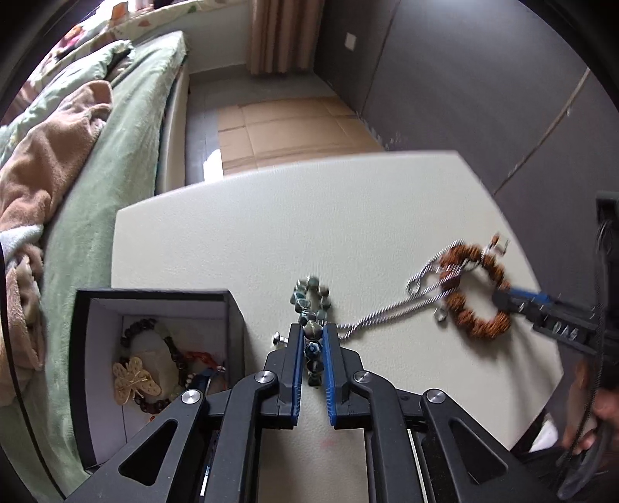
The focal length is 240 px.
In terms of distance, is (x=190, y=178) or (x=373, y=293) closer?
(x=373, y=293)

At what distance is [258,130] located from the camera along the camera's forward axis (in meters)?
0.886

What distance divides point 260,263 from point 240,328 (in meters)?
0.056

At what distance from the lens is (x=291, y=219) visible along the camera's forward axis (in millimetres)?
195

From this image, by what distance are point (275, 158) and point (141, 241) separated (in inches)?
29.99

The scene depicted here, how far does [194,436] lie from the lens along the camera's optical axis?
0.050 metres

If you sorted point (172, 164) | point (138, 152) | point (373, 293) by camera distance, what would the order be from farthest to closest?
point (172, 164) > point (138, 152) > point (373, 293)

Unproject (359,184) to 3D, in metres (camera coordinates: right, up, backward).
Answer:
(0.048, 0.083, -0.221)

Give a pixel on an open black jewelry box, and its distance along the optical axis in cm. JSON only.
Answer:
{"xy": [155, 348], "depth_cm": 13.3}

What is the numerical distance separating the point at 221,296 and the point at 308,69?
5.707 ft

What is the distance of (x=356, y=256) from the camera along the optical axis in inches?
7.42

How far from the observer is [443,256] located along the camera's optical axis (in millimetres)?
195

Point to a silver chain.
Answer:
(391, 312)

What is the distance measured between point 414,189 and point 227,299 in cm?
22.0

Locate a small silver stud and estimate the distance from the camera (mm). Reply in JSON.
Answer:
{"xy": [279, 337], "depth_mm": 154}

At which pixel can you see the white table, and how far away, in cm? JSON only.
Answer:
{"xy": [271, 217], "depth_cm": 19.3}

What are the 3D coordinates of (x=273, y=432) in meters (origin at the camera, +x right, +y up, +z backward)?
(-0.025, -0.107, -0.129)

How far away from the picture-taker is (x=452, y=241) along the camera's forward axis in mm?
209

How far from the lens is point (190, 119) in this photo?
2.928 feet

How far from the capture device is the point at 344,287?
0.177 meters

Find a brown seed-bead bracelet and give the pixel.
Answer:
[476,290]

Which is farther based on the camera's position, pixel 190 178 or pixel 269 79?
pixel 269 79
